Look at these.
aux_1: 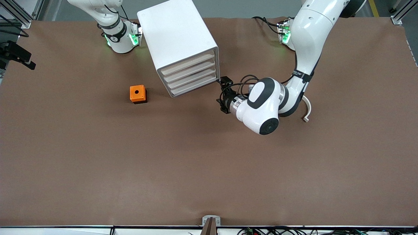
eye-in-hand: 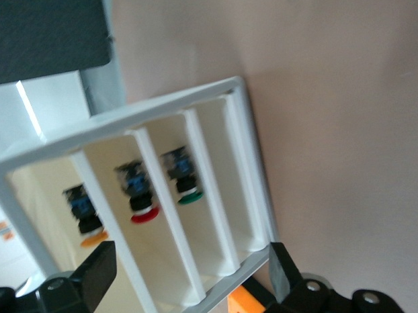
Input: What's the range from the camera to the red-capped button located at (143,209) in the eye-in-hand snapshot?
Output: Approximately 34.4 centimetres.
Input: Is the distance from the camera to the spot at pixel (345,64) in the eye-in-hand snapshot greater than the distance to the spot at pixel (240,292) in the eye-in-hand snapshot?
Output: Nope.
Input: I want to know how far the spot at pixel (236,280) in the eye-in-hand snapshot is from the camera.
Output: Approximately 37.8 centimetres.
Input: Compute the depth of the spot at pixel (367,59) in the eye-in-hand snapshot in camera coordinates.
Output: Approximately 22.7 centimetres.
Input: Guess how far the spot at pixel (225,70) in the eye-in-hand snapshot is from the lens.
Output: Approximately 37.6 centimetres.
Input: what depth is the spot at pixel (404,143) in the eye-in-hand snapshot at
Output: Approximately 22.8 centimetres.
